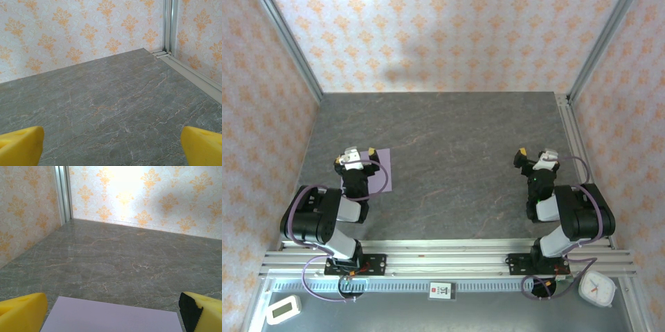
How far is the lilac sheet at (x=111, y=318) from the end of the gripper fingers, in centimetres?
13.3 centimeters
